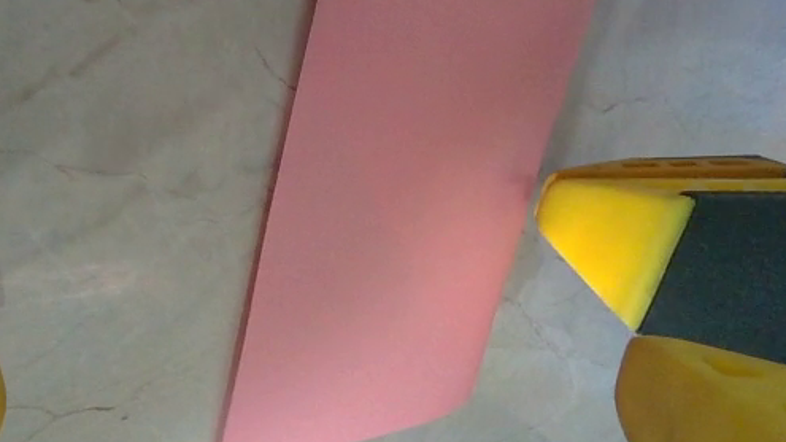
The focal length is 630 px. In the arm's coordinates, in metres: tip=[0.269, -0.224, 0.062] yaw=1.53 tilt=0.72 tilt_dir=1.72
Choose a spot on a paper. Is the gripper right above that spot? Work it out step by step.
Paper: at (454, 72)
Spot straight below the gripper: (161, 260)
Error right in the picture ≈ 0.087 m
Error up in the picture ≈ 0.026 m
Picture right, in the arm's axes = (cos(yaw), sin(yaw)) = (cos(1.53), sin(1.53)) = (0.041, 0.999)
Picture up, in the arm's axes = (-sin(yaw), cos(yaw)) = (-0.999, 0.041)
Move = error right * picture right + error up * picture up = 0.087 * (0.041, 0.999) + 0.026 * (-0.999, 0.041) = (-0.022, 0.088) m
Goal = tip + move = (0.269, -0.224) + (-0.022, 0.088) = (0.247, -0.136) m
Length of the move = sqrt((-0.022)^2 + 0.088^2) = 0.091 m
Lined up (within 0.02 m)? 0.091 >= 0.02, so no
